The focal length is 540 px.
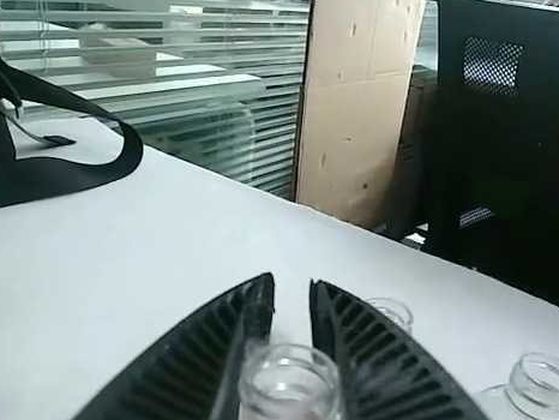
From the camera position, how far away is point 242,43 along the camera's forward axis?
3.773 feet

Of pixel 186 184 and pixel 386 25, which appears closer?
pixel 186 184

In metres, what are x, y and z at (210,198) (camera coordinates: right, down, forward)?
(-0.064, -0.011, 0.510)

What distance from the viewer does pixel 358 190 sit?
147.5 cm

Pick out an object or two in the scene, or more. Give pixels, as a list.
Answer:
- bottle (287, 401)

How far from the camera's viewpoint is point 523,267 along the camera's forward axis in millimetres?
534

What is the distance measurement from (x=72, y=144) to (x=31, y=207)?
18.7cm

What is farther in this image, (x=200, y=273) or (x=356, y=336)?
(x=200, y=273)

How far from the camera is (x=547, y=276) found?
518 mm

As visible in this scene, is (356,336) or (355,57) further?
(355,57)

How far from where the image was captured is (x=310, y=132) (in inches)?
47.49

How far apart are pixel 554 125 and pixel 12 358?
448 mm

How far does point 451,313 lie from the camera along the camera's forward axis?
391 millimetres

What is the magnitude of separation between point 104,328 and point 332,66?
3.146 ft

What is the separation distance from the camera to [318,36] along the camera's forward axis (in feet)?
3.60

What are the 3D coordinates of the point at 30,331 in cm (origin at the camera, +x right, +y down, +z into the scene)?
(-14.0, 6.9, 31.5)

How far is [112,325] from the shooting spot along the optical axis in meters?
0.33
